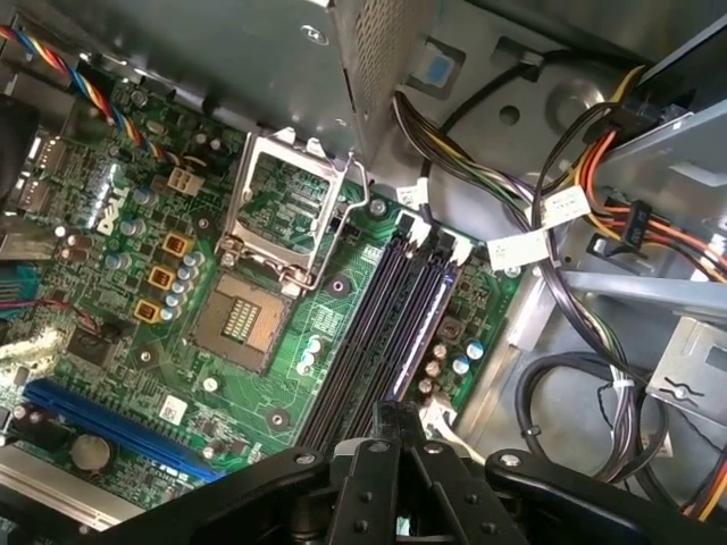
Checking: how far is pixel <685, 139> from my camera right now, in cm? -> 14.2 centimetres
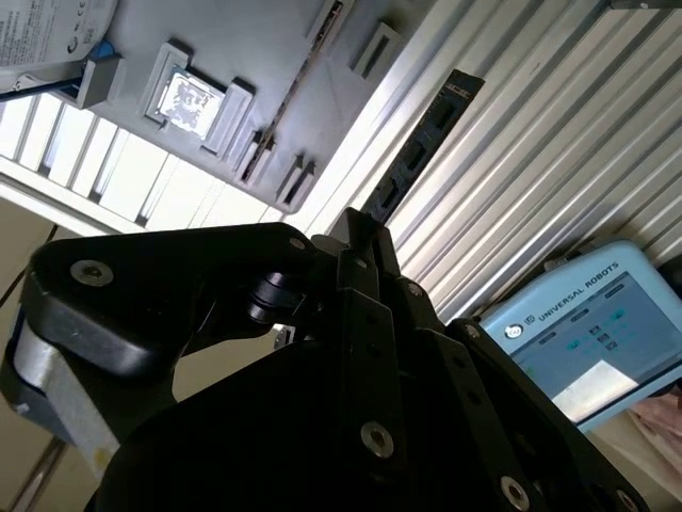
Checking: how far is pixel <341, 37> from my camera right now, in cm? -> 28.5 centimetres
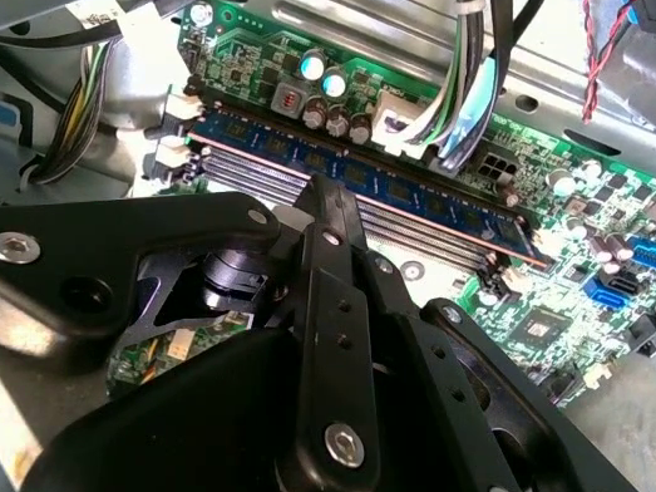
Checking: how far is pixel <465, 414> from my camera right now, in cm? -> 7.8 centimetres
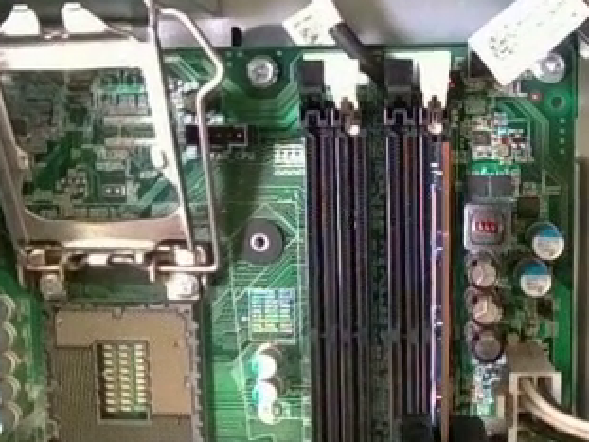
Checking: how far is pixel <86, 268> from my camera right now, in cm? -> 20.5 centimetres
